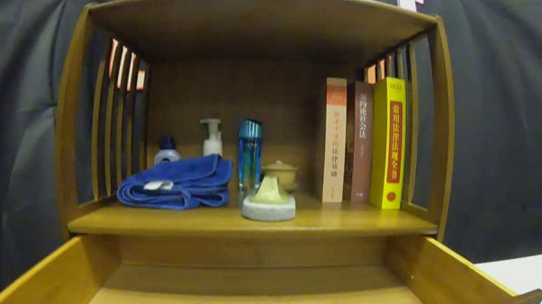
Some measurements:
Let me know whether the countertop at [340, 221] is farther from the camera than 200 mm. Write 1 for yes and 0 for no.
1
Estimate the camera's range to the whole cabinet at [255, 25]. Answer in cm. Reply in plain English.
The range from the camera to the whole cabinet at [255, 25] is 50.9 cm.
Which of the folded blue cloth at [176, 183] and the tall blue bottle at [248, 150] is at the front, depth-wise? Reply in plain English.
Of the folded blue cloth at [176, 183] and the tall blue bottle at [248, 150], the lower depth value goes to the folded blue cloth.
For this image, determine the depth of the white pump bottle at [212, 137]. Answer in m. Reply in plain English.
The white pump bottle at [212, 137] lies at roughly 0.675 m from the camera.
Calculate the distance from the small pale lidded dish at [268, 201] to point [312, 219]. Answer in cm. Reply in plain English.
distance from the small pale lidded dish at [268, 201] to point [312, 219] is roughly 7.2 cm
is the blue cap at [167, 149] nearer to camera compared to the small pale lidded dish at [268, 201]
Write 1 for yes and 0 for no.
0
